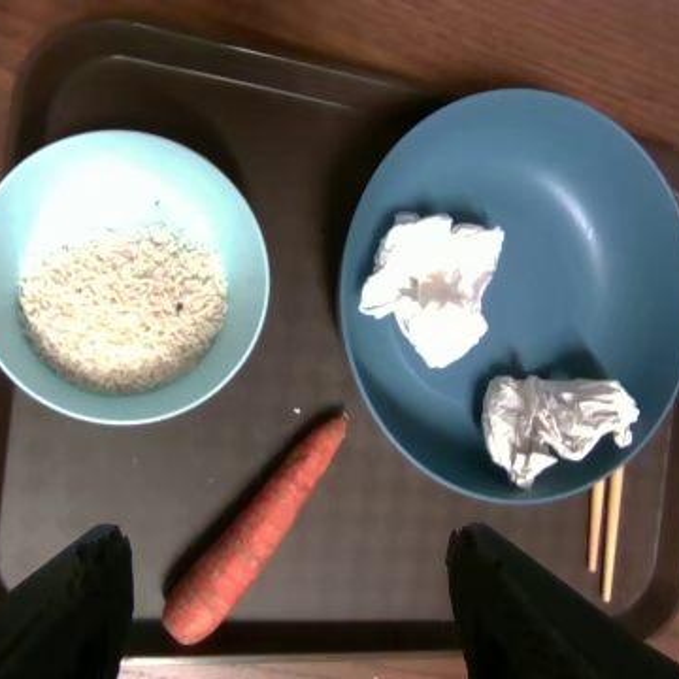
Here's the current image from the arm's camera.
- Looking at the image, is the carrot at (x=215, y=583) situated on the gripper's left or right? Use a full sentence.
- Measured against the claw, the carrot at (x=215, y=583) lies left.
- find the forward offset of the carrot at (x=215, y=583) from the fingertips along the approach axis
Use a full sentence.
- Projected onto the approach axis, the distance from the fingertips to the carrot at (x=215, y=583) comes to 5.2 inches.
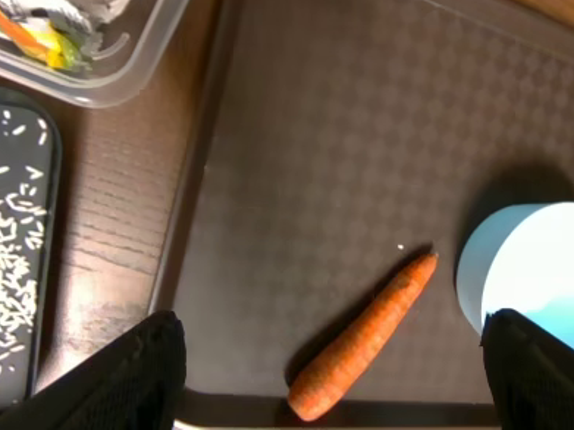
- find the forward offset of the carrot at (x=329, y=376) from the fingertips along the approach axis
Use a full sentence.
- Projected onto the approach axis, the distance from the fingertips to the carrot at (x=329, y=376) comes to 5.2 inches.
